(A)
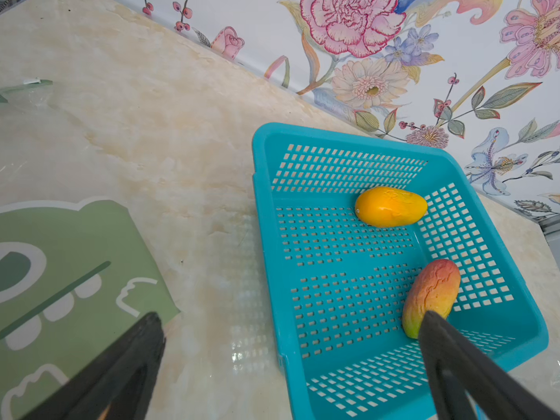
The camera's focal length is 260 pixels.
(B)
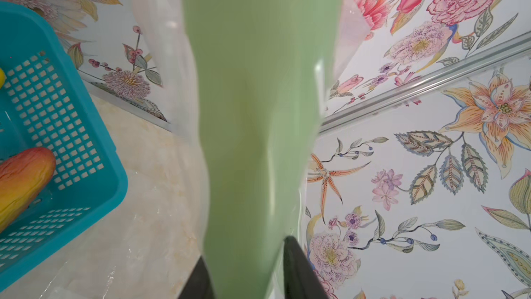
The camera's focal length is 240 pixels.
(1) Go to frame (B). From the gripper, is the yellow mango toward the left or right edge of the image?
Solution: left
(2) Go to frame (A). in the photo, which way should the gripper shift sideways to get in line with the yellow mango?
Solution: right
